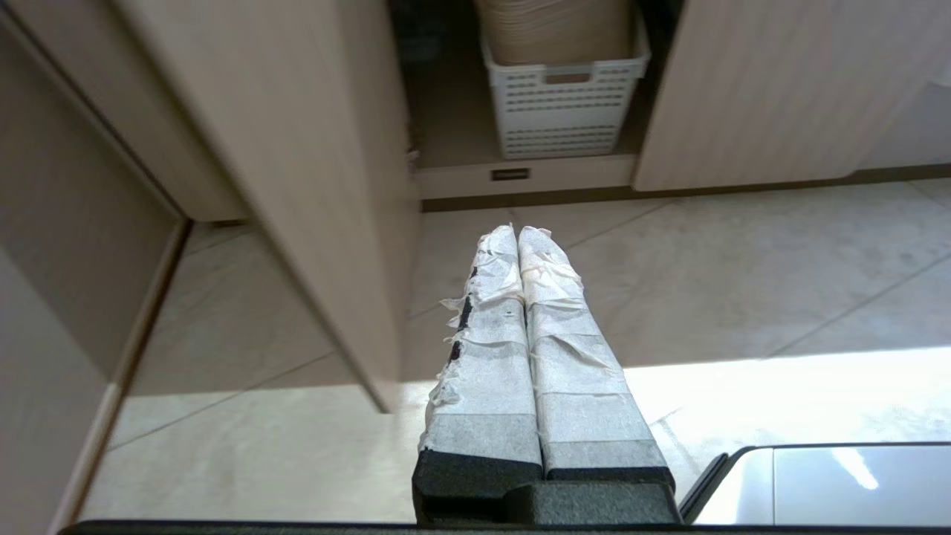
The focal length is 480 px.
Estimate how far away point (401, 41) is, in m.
1.13
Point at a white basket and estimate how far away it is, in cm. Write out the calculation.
Location: (559, 120)
Endpoints: (494, 105), (638, 79)
Apparent size = √((638 − 494)² + (105 − 79)²) = 146 px
Real size ≈ 23.7 cm
Distance = focal length × real size ÷ apparent size = 480 × 23.7 ÷ 146 = 77.9 cm
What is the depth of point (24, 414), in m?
0.62
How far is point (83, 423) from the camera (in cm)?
70.0
